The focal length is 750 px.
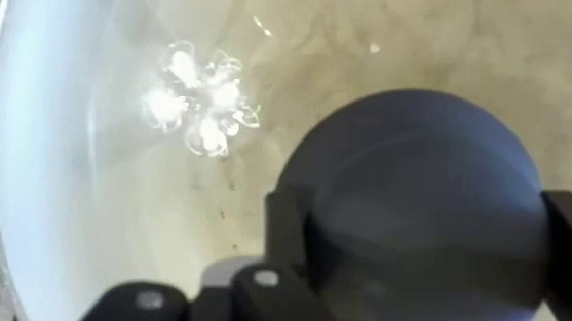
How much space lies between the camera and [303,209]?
0.157 metres

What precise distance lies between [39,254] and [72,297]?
0.016 meters

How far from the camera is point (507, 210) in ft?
0.500

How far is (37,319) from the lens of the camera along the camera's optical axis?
8.42 inches

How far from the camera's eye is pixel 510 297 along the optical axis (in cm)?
15.1

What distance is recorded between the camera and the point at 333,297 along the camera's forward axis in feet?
0.498

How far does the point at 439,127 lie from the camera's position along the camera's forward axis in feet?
0.535

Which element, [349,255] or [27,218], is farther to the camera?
[27,218]

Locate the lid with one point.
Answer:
(415,23)

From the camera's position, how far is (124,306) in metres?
0.115

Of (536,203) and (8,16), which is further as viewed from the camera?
(8,16)

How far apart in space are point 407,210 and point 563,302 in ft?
0.121

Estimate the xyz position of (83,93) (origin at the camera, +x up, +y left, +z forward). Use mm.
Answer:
(19, 57, 212)

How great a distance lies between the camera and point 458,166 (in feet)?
0.512

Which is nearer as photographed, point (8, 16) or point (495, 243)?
point (495, 243)

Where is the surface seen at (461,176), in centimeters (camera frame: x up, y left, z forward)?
(-0.3, -3.6, 15.5)

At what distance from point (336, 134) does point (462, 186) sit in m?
0.031

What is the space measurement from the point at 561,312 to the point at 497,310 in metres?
0.014
